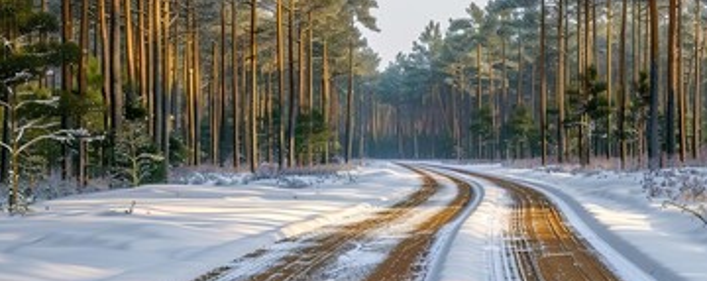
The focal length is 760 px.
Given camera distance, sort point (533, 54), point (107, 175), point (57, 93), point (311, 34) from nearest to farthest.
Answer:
point (57, 93) < point (107, 175) < point (311, 34) < point (533, 54)

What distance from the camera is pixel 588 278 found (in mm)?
7969

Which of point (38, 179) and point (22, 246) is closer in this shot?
point (22, 246)

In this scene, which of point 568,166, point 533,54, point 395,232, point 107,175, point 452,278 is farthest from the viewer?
point 533,54

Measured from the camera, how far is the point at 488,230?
1260 centimetres

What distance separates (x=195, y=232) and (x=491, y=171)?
3510cm

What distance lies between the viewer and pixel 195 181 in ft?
83.4

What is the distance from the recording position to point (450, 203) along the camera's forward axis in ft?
63.4

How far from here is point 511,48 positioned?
7629cm

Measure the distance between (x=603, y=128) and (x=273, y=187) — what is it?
39.6 meters

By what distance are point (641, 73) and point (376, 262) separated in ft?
120

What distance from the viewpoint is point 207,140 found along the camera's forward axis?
67374 mm

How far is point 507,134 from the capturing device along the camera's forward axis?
3006 inches

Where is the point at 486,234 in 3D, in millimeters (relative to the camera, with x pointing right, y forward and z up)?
(2103, 12003, -1496)

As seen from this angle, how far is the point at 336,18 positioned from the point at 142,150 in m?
31.8

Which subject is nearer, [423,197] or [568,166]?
[423,197]

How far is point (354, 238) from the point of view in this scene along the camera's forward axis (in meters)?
11.9

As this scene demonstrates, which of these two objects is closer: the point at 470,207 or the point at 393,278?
the point at 393,278

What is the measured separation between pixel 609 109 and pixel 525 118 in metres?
20.8

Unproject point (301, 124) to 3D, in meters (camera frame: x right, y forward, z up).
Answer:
(-3.25, 49.32, 1.01)

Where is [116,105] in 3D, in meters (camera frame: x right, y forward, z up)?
(-6.80, 22.96, 1.03)

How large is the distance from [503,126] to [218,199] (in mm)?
62731

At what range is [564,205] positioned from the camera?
1843 cm
